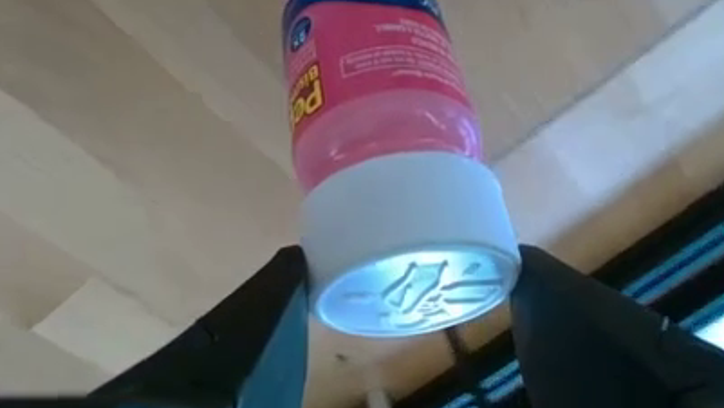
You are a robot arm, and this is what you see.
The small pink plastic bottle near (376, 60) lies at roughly 0.101 metres from the camera.
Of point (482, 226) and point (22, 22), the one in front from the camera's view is point (482, 226).
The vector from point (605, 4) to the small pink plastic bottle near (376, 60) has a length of 0.146 metres.
